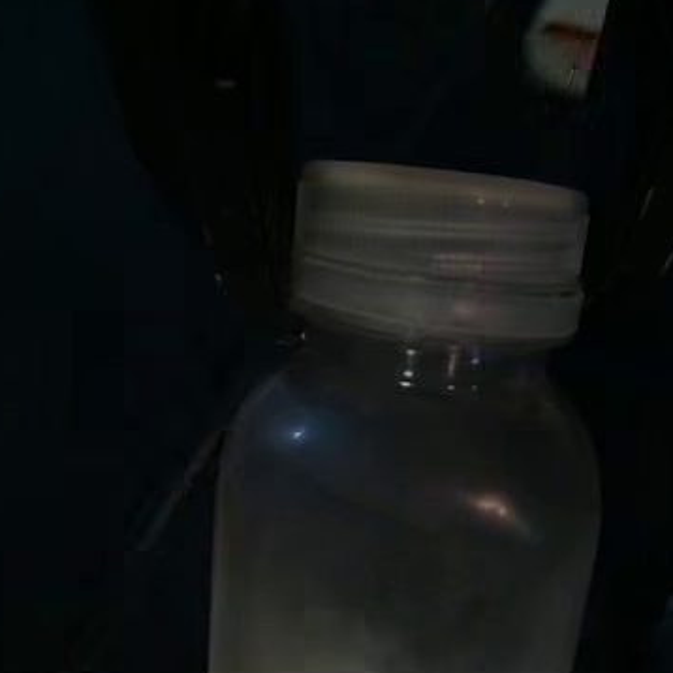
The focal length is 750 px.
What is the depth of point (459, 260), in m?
0.082
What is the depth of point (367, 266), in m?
0.085
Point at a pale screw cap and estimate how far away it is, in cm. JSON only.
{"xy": [440, 252], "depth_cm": 8.2}
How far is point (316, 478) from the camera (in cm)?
9.5
